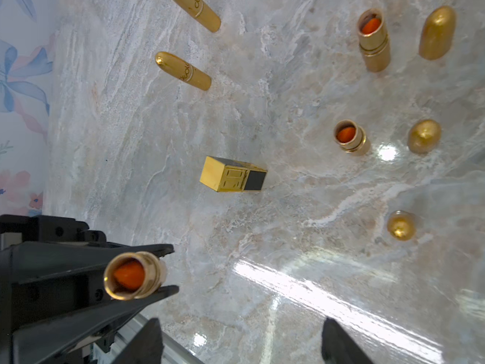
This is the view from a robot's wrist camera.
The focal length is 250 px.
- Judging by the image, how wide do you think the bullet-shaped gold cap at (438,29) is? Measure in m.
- ~0.021 metres.
